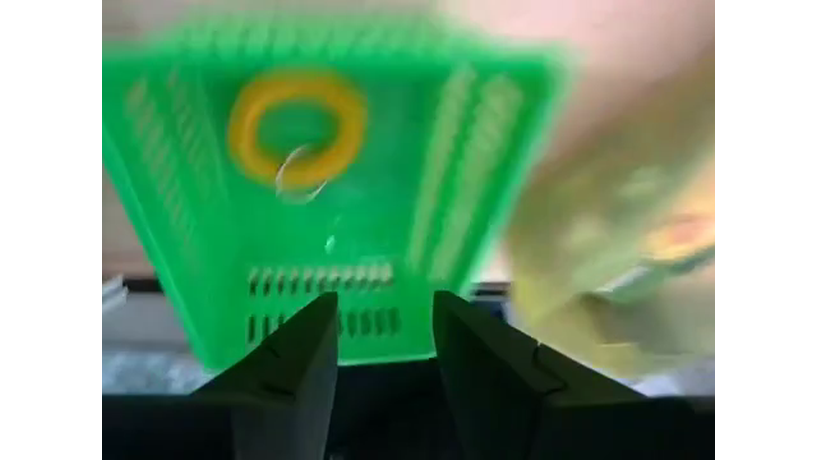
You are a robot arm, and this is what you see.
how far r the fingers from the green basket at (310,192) 90 millimetres
